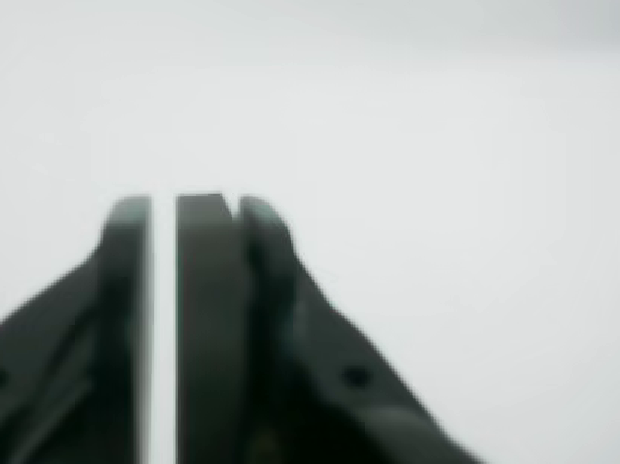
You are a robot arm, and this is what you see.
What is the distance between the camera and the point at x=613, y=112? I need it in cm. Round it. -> 30 centimetres
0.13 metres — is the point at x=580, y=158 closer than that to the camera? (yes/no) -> no
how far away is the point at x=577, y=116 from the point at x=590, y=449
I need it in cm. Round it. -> 12 centimetres
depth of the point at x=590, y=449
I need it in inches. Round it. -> 10 inches
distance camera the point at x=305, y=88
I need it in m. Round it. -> 0.32 metres
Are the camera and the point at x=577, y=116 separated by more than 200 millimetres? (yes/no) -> yes
